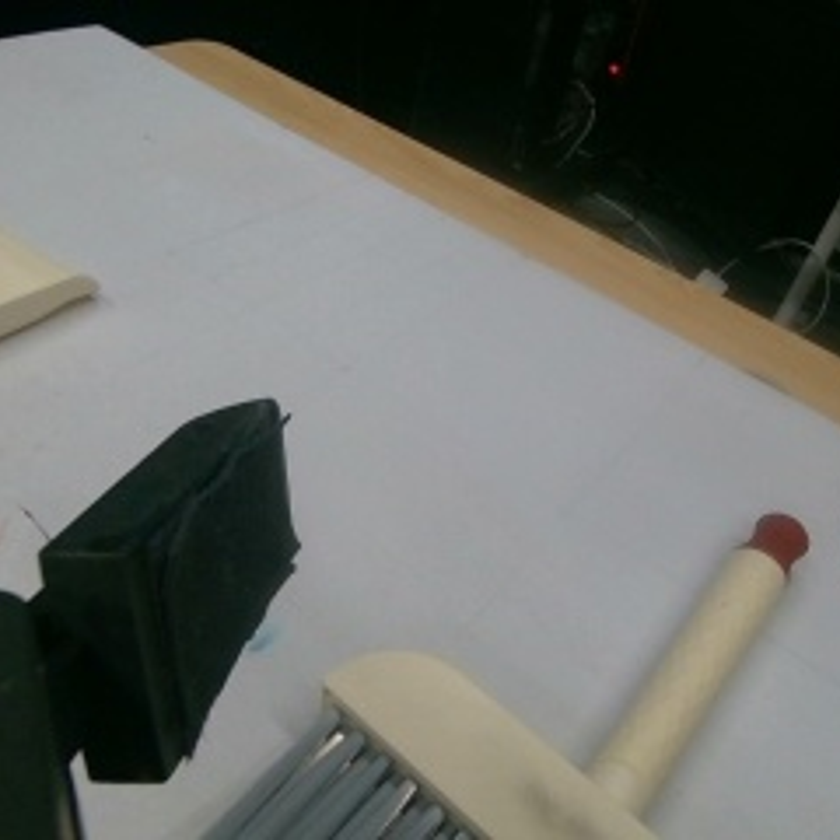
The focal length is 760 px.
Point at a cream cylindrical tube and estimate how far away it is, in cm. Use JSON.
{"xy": [631, 764], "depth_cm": 21.6}
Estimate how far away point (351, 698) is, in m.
0.209
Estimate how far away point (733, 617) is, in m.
0.259
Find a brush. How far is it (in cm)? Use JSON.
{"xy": [414, 761], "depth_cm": 20.1}
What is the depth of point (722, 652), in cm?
25.0
